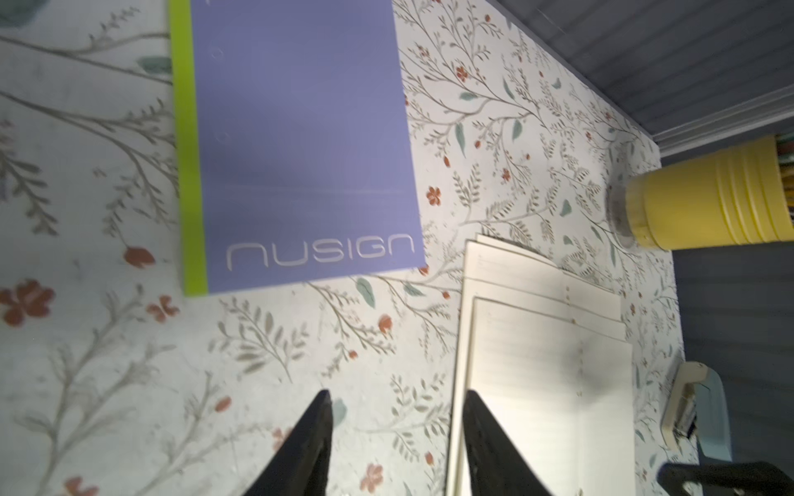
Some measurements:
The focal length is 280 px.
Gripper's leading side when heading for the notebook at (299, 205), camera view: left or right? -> left
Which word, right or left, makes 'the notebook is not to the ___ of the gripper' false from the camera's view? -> left
